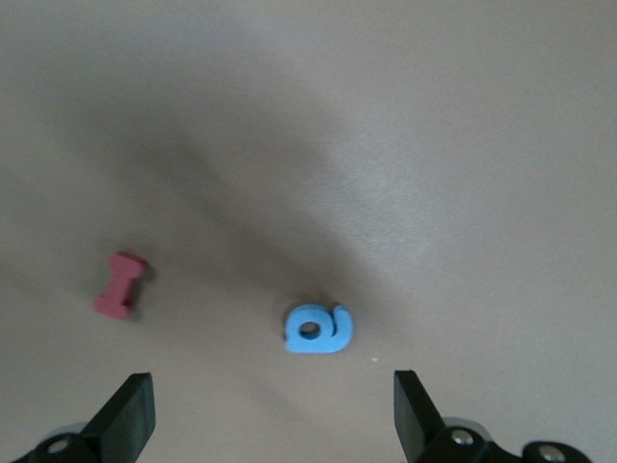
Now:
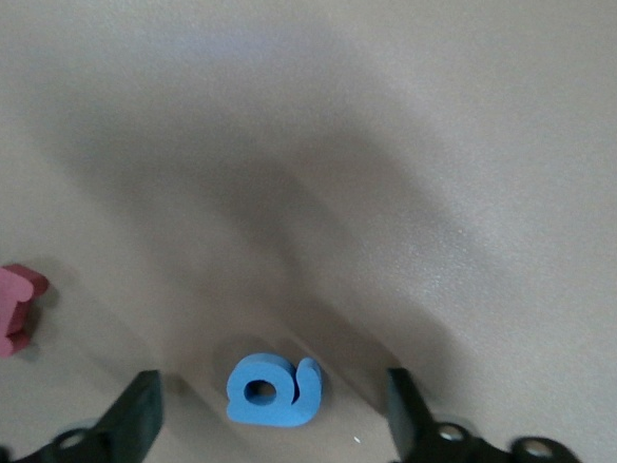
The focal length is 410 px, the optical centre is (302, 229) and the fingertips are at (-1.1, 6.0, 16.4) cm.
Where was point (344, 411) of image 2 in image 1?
[366, 340]
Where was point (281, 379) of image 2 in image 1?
[323, 320]
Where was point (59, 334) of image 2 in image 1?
[157, 301]
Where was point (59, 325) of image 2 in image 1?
[157, 294]
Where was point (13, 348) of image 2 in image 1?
[126, 312]
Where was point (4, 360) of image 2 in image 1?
[120, 321]
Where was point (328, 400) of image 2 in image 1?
[356, 332]
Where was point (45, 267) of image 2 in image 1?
[146, 253]
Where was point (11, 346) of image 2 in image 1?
[125, 311]
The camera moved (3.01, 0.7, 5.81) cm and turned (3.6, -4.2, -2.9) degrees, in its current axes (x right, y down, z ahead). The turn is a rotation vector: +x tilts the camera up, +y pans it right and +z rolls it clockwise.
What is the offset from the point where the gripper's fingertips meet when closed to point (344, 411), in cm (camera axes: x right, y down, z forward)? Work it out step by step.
Match in image 1: (366, 340)
Lens distortion: small
Corrected for the turn = (366, 340) rotated by (-3.6, 4.2, 2.9) degrees = (392, 374)
Disparity in x = 392 − 344 = 48 px
Pixels from centre = 392 − 302 = 90 px
Depth = (focal length × move right − pixels from centre × move ahead) ÷ disparity = (410 × 3.01 − 90 × 5.81) ÷ 48 = (1234.1 − 522.9) ÷ 48 = 711.2 ÷ 48 = 14.8 cm
Right of the camera = (x − centre x) × depth ÷ focal length = (344 − 302) × 14.8 ÷ 410 = 1.5 cm
Down from the camera = (y − centre y) × depth ÷ focal length = (411 − 229) × 14.8 ÷ 410 = 6.6 cm
From the fingertips = (right, down, depth) − fingertips = (1.5, 6.6, 14.8) − (-1.1, 6.0, 16.4) = (2.6, 0.6, -1.6) cm
Between the fingers? maybe
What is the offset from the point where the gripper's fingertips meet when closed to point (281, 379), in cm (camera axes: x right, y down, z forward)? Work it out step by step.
Match in image 1: (323, 320)
Lens distortion: small
Corrected for the turn = (323, 320) rotated by (-3.6, 4.2, 2.9) degrees = (348, 350)
Disparity in x = 348 − 281 = 67 px
Pixels from centre = 348 − 302 = 46 px
Depth = (focal length × move right − pixels from centre × move ahead) ÷ disparity = (410 × 3.01 − 46 × 5.81) ÷ 67 = (1234.1 − 267.26) ÷ 67 = 966.84 ÷ 67 = 14.4 cm
Right of the camera = (x − centre x) × depth ÷ focal length = (281 − 302) × 14.4 ÷ 410 = -0.7 cm
Down from the camera = (y − centre y) × depth ÷ focal length = (379 − 229) × 14.4 ÷ 410 = 5.3 cm
From the fingertips = (right, down, depth) − fingertips = (-0.7, 5.3, 14.4) − (-1.1, 6.0, 16.4) = (0.4, -0.7, -2.0) cm
Between the fingers? yes
